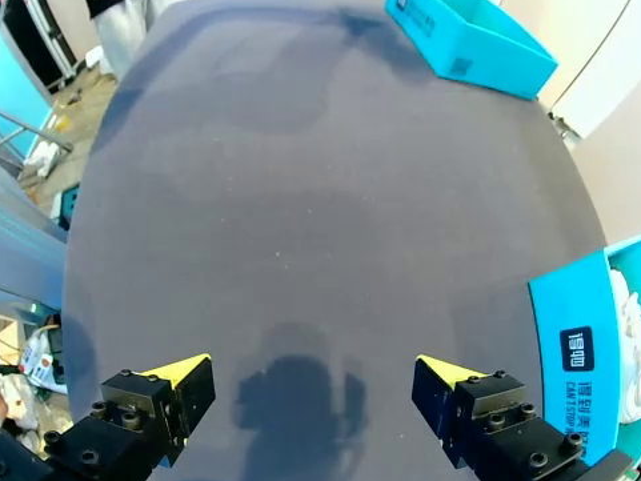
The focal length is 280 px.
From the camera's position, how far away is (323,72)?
1.386ft

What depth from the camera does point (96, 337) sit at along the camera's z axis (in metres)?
0.247

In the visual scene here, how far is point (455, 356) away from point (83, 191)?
0.563 meters

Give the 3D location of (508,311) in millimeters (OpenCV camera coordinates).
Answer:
(246, 87, 298)

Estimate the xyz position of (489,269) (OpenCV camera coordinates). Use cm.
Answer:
(22.0, 3.5, 31.6)

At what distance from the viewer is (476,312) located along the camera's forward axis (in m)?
0.295

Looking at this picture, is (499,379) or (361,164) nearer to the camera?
(499,379)

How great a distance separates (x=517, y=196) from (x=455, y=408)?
16.49 inches

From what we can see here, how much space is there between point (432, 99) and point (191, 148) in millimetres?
401

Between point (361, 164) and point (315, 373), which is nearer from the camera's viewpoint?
point (315, 373)

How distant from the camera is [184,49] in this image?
1.465 feet

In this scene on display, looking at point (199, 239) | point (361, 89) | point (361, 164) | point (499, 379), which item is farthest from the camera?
point (361, 89)

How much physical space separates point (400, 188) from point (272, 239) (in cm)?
17.3

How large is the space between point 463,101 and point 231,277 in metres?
0.494

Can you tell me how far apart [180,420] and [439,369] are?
0.316 feet

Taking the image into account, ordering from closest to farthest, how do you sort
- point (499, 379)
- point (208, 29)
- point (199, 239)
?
1. point (499, 379)
2. point (199, 239)
3. point (208, 29)

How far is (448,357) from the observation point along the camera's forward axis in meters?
0.274

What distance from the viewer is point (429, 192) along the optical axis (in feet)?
1.142

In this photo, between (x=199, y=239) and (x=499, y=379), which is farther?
(x=199, y=239)

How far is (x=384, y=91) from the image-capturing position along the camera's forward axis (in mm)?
416

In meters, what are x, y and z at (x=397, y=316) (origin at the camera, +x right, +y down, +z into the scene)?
(0.084, 0.081, 0.288)

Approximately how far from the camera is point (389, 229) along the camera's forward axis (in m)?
0.323

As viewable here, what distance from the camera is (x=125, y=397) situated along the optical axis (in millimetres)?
59
